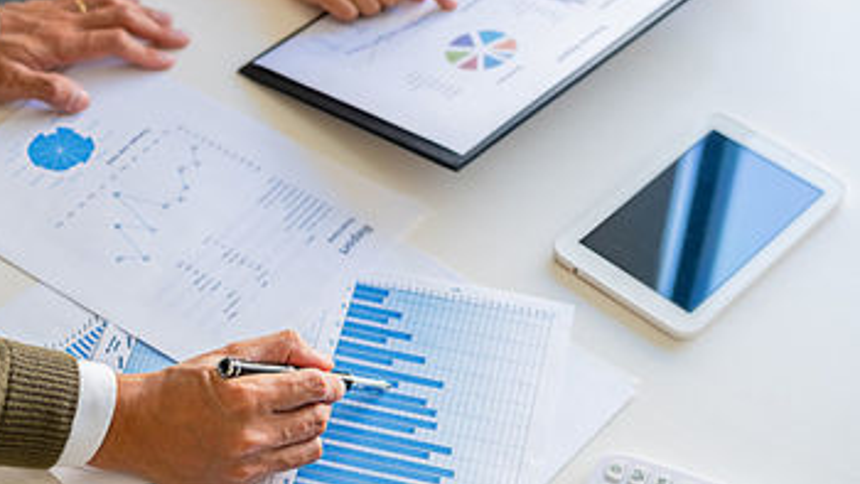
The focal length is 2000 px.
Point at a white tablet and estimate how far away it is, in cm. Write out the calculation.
Location: (699, 224)
Edges: (588, 281), (819, 168)
Span in the image = √((819 - 588)² + (281 - 168)²) = 257 px
Physical span ≈ 18.5 cm
Distance from the camera = focal length · physical span / span in the image = 2000 · 18.5 / 257 = 144.0 cm
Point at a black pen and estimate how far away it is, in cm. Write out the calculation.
Location: (256, 367)
Edges: (217, 364), (389, 384)
Span in the image = √((389 - 217)² + (384 - 364)²) = 173 px
Physical span ≈ 11.8 cm
Distance from the camera = focal length · physical span / span in the image = 2000 · 11.8 / 173 = 136.4 cm
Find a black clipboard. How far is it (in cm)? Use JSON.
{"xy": [504, 126], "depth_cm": 150.1}
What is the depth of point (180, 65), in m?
1.636
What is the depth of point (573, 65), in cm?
154.2
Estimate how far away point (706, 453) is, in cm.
132.7
